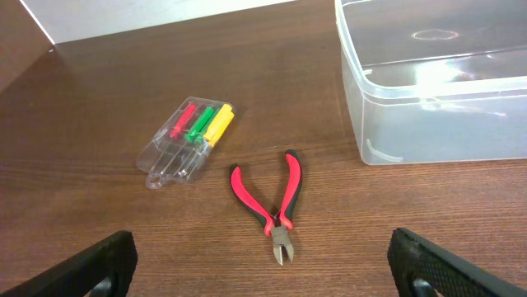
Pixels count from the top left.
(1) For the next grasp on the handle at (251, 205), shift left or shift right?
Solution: Left
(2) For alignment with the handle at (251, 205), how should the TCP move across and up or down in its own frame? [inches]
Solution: Left 0.4 inches / down 3.0 inches
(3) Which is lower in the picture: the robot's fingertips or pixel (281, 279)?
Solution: Pixel (281, 279)
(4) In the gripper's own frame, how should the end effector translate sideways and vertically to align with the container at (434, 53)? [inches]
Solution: Right 8.2 inches / up 1.4 inches
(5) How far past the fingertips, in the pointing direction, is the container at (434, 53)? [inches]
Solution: 10.7 inches
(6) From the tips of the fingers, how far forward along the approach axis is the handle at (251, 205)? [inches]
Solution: 4.8 inches
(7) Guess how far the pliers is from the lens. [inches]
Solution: 8.7 inches
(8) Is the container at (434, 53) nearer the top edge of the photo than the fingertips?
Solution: Yes
